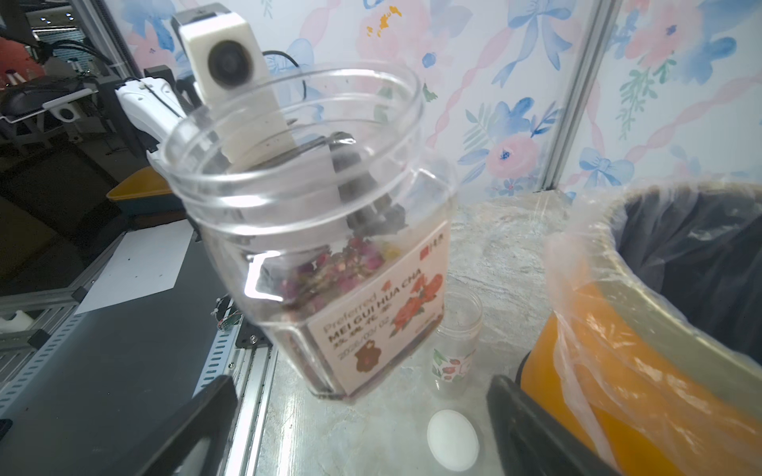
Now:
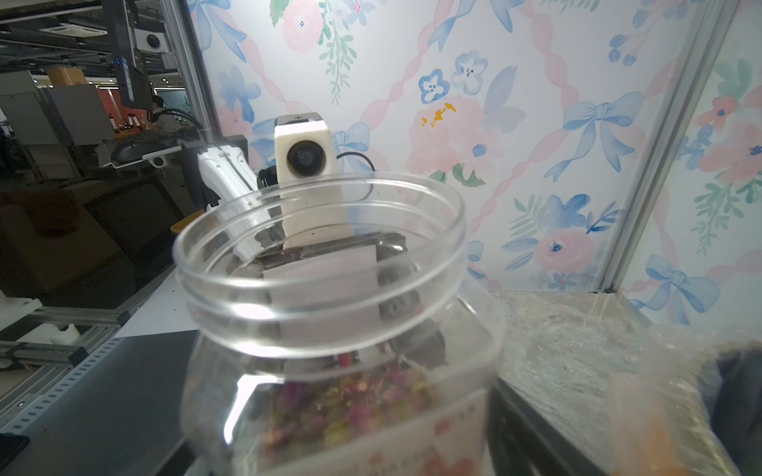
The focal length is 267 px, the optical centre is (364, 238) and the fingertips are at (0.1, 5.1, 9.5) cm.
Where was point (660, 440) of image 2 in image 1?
[580, 270]
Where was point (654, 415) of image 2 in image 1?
[576, 255]
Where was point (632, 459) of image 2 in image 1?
[558, 287]
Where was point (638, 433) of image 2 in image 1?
[565, 270]
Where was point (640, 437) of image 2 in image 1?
[566, 272]
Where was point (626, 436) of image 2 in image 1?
[556, 276]
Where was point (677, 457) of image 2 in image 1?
[591, 276]
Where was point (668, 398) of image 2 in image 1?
[587, 237]
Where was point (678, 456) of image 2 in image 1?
[592, 275]
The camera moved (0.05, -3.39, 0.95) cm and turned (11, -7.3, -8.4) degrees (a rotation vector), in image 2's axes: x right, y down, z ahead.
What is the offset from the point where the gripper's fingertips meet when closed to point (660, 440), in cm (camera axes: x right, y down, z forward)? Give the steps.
Match in image 1: (580, 270)
Lens distortion: small, but non-square pixels can throw off triangulation
Depth by eye ~ 17.3 cm
Right of the camera ~ 19.2 cm
Down from the camera ~ 12.2 cm
Offset = (right, down, depth) - fingertips = (19.2, 12.2, 17.3) - (0.1, 5.1, 9.5) = (19.1, 7.1, 7.8) cm
If I closed now, would that point be between the fingertips? no
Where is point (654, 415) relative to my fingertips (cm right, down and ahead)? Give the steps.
Match in image 1: (576, 255)
Lens distortion: small, but non-square pixels can throw off triangulation
Depth by eye ~ 18.5 cm
Right of the camera ~ 20.1 cm
Down from the camera ~ 11.5 cm
Offset = (right, down, depth) - fingertips = (20.1, 11.5, 18.5) - (0.1, 5.1, 9.5) = (20.0, 6.4, 9.0) cm
If I closed now, would that point be between the fingertips? no
